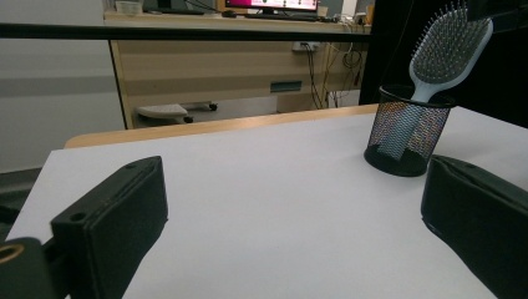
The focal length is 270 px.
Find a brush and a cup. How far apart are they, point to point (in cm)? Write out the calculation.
Brush: at (453, 41), depth ~ 34.0 cm
Cup: at (410, 121), depth ~ 31.8 cm
Gap in the image plane ~ 12.4 cm
Depth gap = 34.0 - 31.8 = 2.2 cm
Straight-line distance = sqrt(gap in the image plane**2 + depth gap**2) = sqrt(12.4**2 + 2.2**2) = 12.6 cm
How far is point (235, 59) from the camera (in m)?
1.442
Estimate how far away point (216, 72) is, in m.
1.436
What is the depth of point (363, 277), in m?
0.208
